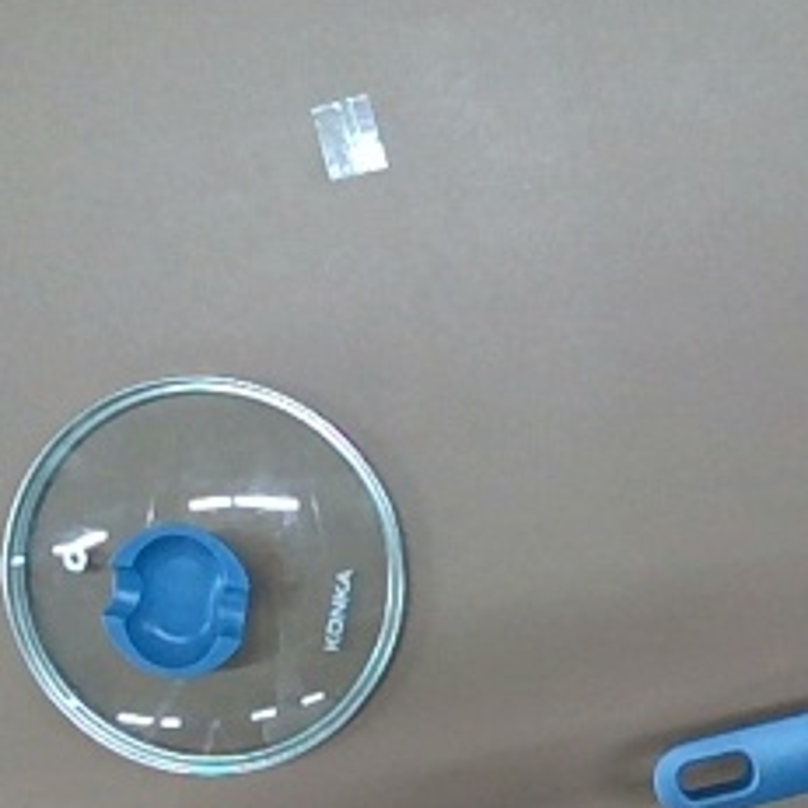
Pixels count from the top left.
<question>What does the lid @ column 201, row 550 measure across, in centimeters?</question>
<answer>roughly 17.1cm</answer>
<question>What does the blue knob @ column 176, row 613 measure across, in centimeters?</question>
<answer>roughly 5.4cm</answer>
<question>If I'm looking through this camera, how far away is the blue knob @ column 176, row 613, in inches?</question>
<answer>roughly 21.1in</answer>
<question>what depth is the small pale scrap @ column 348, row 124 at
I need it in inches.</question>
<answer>roughly 21.9in</answer>
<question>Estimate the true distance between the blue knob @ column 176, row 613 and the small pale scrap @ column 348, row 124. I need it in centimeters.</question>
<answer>roughly 21.1cm</answer>
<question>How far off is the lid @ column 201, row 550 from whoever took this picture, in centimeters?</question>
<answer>roughly 53.3cm</answer>
